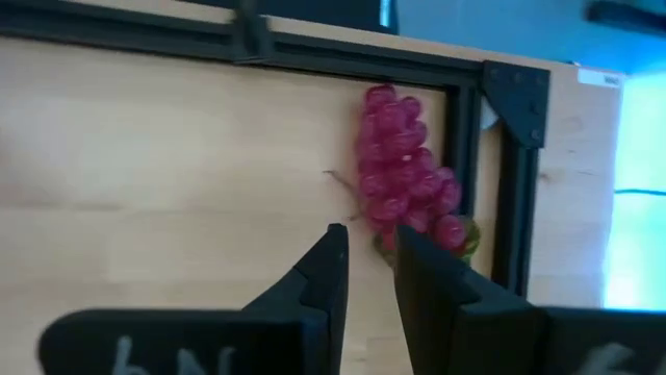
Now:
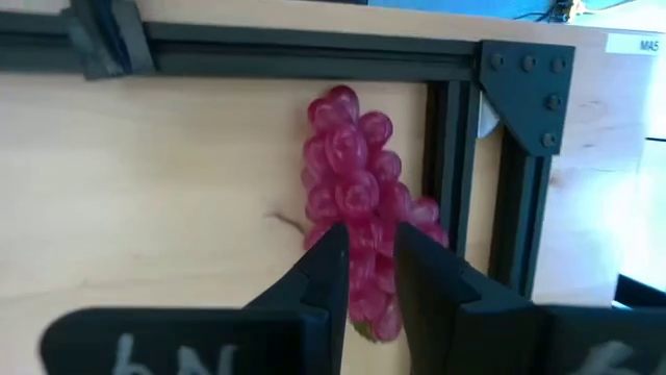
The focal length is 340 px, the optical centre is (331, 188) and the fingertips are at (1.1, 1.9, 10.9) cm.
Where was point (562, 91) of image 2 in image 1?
[542, 100]
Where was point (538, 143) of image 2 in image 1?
[528, 136]
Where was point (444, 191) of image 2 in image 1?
[458, 168]
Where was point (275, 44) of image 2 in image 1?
[348, 51]
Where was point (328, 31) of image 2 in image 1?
[381, 46]
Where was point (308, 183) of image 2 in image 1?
[358, 147]
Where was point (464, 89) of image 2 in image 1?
[471, 93]
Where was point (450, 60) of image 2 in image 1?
[461, 72]
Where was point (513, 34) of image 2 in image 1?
[506, 59]
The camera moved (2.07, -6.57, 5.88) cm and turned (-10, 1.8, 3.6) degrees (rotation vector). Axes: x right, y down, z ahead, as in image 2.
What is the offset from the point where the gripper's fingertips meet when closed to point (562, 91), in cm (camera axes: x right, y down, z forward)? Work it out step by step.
Match in image 1: (542, 100)
Lens distortion: small
With the camera's turn undone = (542, 100) rotated by (10, -1.8, -3.6) degrees = (533, 22)
Disparity in y = 22 - 91 = -69 px
Pixels from centre = 22 - 188 = -166 px
Depth = (focal length * move down - pixels from centre * move ahead) / disparity = (340 * (-6.57) - (-166) * 5.88) / (-69) = (-2233.8 - (-976.08)) / (-69) = -1257.72 / (-69) = 18.2 cm
Right of the camera ≈ 12.6 cm
Down from the camera ≈ -5.3 cm
From the fingertips = (right, down, depth) - fingertips = (12.6, -5.3, 18.2) - (1.1, 1.9, 10.9) = (11.5, -7.2, 7.3) cm
Between the fingers? no
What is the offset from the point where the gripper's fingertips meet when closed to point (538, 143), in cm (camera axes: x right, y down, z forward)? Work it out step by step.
Match in image 1: (528, 136)
Lens distortion: small
With the camera's turn undone = (528, 136) rotated by (10, -1.8, -3.6) degrees = (517, 62)
Disparity in y = 62 - 143 = -81 px
Pixels from centre = 62 - 188 = -126 px
Depth = (focal length * move down - pixels from centre * move ahead) / disparity = (340 * (-6.57) - (-126) * 5.88) / (-81) = (-2233.8 - (-740.88)) / (-81) = -1492.92 / (-81) = 18.4 cm
Right of the camera = (x - centre x) * depth / focal length = (538 - 331) * 18.4 / 340 = 11.2 cm
Down from the camera = (y - centre y) * depth / focal length = (143 - 188) * 18.4 / 340 = -2.4 cm
From the fingertips = (right, down, depth) - fingertips = (11.2, -2.4, 18.4) - (1.1, 1.9, 10.9) = (10.1, -4.3, 7.5) cm
Between the fingers? no
